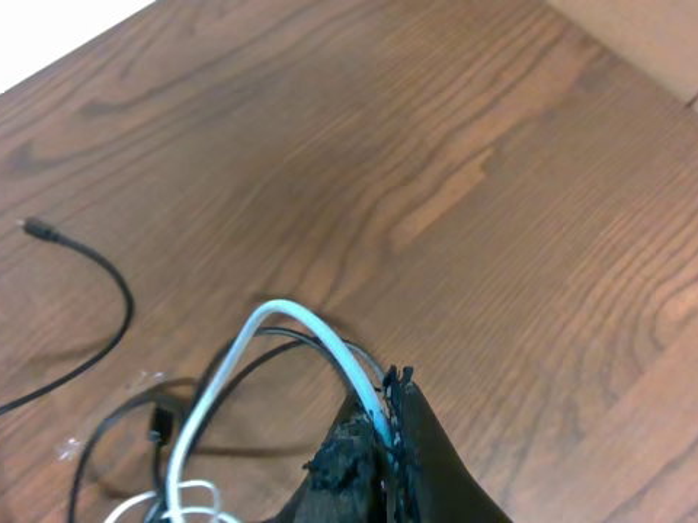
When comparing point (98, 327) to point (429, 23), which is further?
point (429, 23)

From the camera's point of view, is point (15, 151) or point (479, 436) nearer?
point (479, 436)

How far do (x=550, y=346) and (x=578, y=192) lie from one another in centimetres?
13.1

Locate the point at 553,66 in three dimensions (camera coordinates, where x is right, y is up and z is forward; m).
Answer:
(0.187, 0.179, 0.419)

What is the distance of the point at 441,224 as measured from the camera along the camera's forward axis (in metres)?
0.371

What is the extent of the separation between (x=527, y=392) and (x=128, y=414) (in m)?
0.279

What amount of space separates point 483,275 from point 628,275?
0.364 feet

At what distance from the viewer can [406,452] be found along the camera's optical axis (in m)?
0.070

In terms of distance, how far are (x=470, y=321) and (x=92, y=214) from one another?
1.030 feet

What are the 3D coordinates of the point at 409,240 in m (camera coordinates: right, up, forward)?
(0.048, 0.017, 0.368)

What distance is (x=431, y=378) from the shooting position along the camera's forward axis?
0.331m

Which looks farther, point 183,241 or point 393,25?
point 393,25

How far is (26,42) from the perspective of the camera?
42.7 centimetres

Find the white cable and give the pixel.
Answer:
(277,307)

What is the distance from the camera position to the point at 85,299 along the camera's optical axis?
36.8 cm

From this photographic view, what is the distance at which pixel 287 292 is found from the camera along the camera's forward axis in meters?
0.359

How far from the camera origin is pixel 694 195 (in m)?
0.366

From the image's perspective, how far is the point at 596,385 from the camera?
321 millimetres
